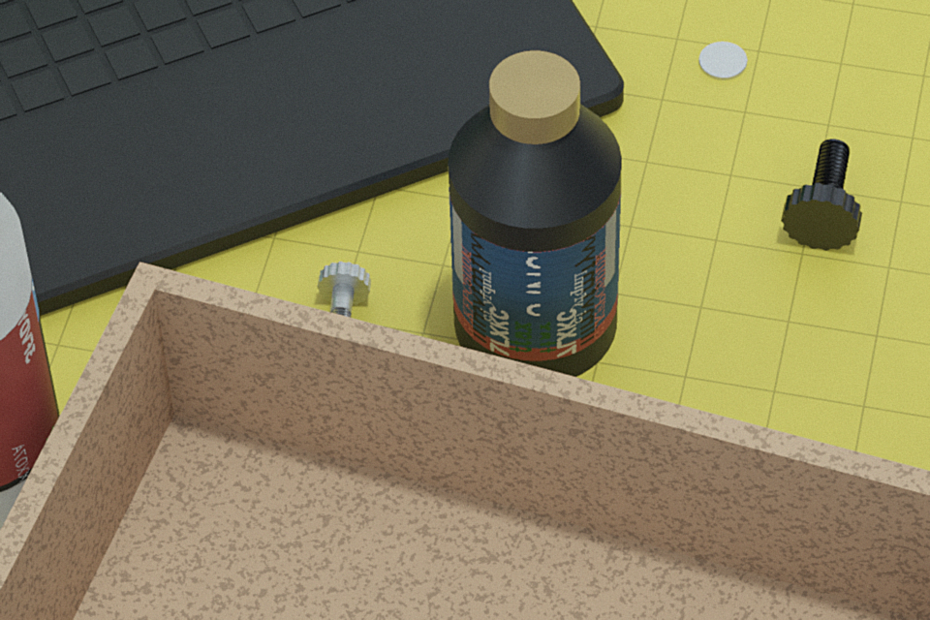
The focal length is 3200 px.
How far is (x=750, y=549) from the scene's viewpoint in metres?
1.08

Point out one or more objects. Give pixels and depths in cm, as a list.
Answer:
- coin (723,60): 123.4 cm
- bottle (536,221): 107.2 cm

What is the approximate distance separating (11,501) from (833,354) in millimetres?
298

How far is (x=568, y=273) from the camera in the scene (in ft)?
3.59

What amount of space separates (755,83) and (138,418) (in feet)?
0.95

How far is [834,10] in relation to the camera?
1252mm

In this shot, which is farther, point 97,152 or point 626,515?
point 97,152

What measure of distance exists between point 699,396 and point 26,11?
312mm

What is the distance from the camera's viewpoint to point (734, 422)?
3.409ft

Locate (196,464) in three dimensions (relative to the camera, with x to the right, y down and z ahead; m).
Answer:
(-0.094, 0.054, 1.121)

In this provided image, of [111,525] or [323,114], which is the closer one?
[111,525]

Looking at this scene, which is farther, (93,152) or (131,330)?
(93,152)

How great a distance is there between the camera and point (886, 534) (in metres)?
1.04

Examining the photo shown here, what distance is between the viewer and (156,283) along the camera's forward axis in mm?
1079

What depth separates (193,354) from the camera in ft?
3.61

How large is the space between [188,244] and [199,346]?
0.279 feet

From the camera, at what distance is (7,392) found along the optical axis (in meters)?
1.03

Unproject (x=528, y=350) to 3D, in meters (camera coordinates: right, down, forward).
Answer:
(0.022, 0.014, 1.126)
